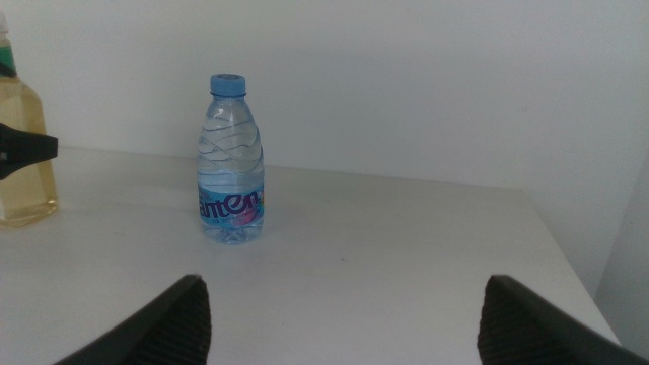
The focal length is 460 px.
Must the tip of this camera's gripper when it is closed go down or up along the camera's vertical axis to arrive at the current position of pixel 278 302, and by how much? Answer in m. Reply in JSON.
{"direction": "down", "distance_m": 0.074}

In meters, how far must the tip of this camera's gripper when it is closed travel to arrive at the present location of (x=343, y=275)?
0.331

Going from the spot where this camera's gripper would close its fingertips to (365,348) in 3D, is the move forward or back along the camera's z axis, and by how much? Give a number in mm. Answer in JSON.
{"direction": "forward", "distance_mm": 238}

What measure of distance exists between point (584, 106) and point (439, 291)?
34.7cm

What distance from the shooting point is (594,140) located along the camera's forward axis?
61.4 cm

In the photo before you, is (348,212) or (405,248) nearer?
(405,248)

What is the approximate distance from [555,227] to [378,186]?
0.269 meters

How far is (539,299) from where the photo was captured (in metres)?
0.100

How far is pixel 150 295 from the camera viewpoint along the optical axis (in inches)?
15.71

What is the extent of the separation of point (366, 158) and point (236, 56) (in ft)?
0.748

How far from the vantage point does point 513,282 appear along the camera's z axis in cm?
11.0

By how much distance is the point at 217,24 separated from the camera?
60.2 cm

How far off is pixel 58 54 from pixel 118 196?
244mm

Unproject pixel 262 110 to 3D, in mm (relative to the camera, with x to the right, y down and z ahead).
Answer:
(-89, -101, 646)

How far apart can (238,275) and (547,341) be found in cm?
37.3

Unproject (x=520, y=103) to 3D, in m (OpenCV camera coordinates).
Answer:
(0.257, -0.102, 0.605)

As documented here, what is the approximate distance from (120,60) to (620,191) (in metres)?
0.715

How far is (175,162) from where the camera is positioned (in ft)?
2.192

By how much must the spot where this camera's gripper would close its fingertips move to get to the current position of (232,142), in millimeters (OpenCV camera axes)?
(-95, -69, 321)

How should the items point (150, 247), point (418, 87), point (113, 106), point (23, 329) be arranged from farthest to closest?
point (113, 106) > point (418, 87) > point (150, 247) > point (23, 329)

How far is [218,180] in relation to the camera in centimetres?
45.1

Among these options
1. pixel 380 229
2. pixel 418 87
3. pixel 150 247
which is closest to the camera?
pixel 150 247

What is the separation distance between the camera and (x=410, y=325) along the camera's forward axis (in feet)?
1.258

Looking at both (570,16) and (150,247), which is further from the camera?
(570,16)

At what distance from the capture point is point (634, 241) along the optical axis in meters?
0.622

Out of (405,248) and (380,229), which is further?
(380,229)

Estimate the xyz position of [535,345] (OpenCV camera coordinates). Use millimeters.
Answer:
(42, 32, 91)
